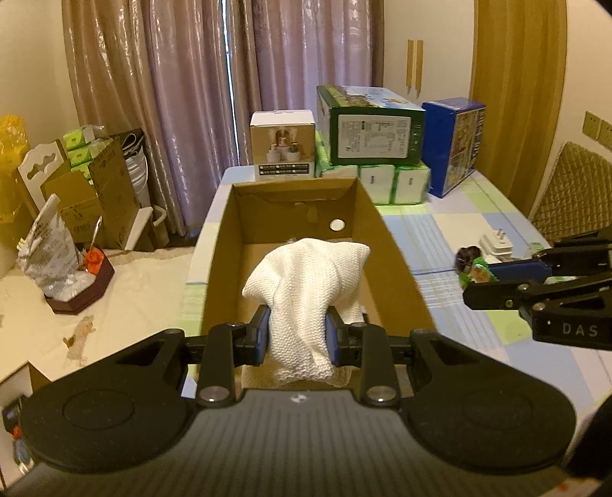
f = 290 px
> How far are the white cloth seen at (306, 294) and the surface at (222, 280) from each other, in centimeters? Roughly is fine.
22
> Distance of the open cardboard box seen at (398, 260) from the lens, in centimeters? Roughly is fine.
32
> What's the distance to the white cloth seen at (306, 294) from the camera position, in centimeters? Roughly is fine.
15
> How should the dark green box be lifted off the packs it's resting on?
Grip it firmly by two opposite sides and lift it straight up so the packs below don't shift.
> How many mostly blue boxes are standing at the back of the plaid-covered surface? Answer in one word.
One
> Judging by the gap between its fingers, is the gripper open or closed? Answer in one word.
Open
